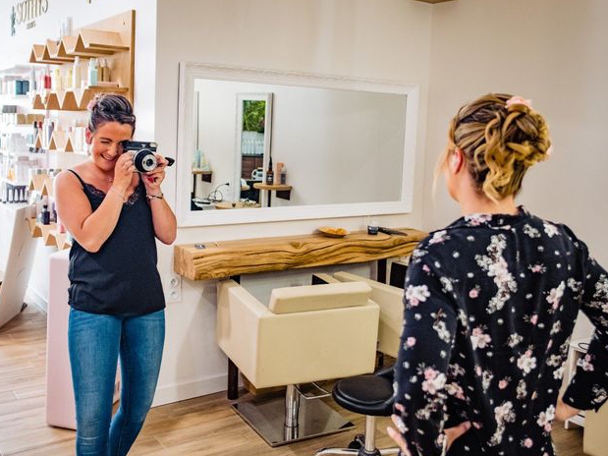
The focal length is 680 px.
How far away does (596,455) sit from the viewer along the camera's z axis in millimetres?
2847

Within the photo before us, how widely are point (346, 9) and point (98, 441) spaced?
2.59 m

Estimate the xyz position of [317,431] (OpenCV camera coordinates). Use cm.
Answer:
(6, 96, 320)

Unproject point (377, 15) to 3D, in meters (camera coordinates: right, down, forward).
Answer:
(0.42, -1.21, 3.87)

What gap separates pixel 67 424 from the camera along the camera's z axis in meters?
3.12

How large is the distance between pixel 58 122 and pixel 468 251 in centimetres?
405

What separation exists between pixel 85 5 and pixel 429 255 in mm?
3524

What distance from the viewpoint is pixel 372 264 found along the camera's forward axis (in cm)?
413

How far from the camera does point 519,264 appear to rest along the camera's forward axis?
1.23 m

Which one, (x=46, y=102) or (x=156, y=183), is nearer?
(x=156, y=183)

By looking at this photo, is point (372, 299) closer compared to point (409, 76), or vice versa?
point (372, 299)

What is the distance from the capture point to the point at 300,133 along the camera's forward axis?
381 cm

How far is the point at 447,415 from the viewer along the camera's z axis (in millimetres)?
1282

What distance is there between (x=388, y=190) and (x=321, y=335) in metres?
1.46

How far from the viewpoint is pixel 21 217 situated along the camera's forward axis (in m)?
4.52

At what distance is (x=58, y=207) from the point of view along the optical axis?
7.08ft

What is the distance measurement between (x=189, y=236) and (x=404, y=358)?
2334mm

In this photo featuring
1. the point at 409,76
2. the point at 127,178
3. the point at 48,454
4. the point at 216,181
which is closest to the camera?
the point at 127,178

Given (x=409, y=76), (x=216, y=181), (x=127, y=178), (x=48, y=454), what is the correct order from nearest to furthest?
(x=127, y=178) < (x=48, y=454) < (x=216, y=181) < (x=409, y=76)

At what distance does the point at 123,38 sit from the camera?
3.41 metres

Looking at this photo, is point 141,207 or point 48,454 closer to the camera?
point 141,207

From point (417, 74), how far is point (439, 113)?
0.90ft

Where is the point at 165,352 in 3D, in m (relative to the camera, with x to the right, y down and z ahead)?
(-0.70, 0.63, 3.45)
